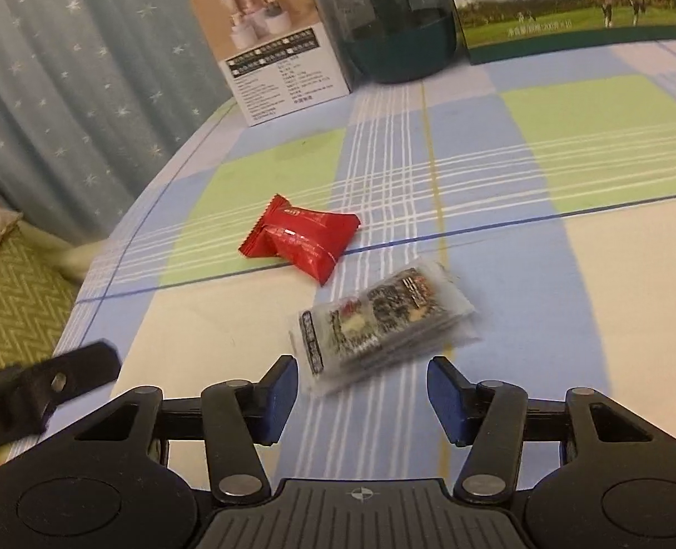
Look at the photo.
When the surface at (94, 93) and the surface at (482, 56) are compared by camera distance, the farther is the surface at (94, 93).
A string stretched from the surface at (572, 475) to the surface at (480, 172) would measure 0.239 meters.
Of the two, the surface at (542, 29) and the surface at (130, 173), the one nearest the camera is the surface at (542, 29).
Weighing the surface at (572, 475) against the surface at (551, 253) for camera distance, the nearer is the surface at (572, 475).
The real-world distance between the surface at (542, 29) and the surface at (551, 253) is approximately 0.307 meters.
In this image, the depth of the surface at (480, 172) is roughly 0.262 meters.
